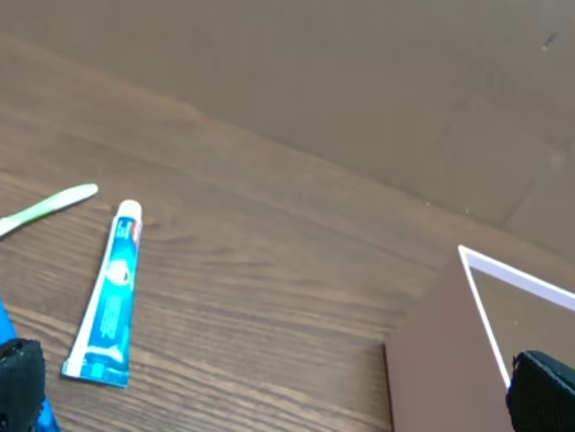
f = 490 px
Quick one: depth of the brown cardboard wall at pixel (394,29), in centimeters?
Answer: That's 54 centimetres.
The spot at (405,283) or the spot at (358,171), farther from camera?
Answer: The spot at (358,171) lies farther out.
What is the distance between the camera and the spot at (172,373), in centimeters?
Answer: The depth is 28 centimetres.
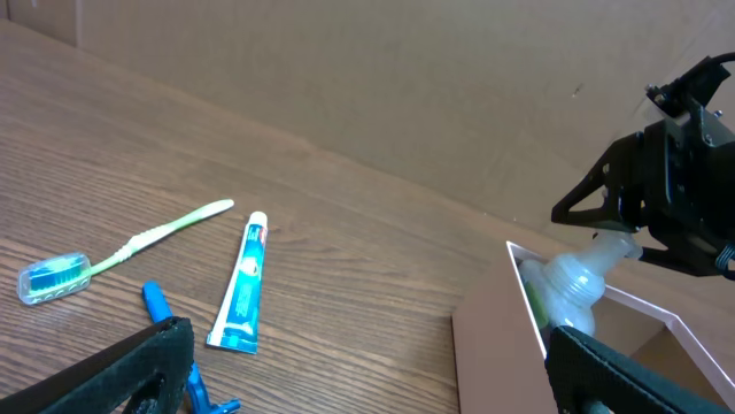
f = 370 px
Quick one: depth of the spot at (304,324), in centimeters?
Answer: That's 30 centimetres.
The pale bottle at pixel (571,289) or the spot at (542,117), farther from camera?
Answer: The spot at (542,117) lies farther out.
What is the distance between the camera and the spot at (179,273), in centimeters?
Answer: The depth is 29 centimetres.
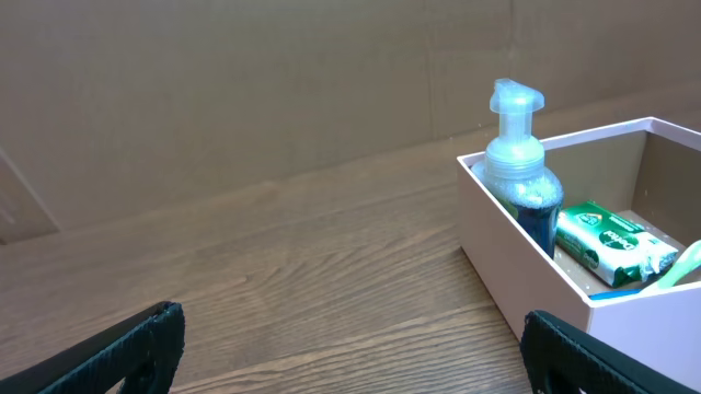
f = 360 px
Quick one: depth of the container at pixel (526,286), in centimeters?
Answer: That's 23 centimetres.
The spot at (157,314) or the cardboard wall at pixel (275,77), farther from camera?
Answer: The cardboard wall at pixel (275,77) lies farther out.
What is the distance between the camera and the spot at (221,190), in centimeters?
Answer: The depth is 61 centimetres.
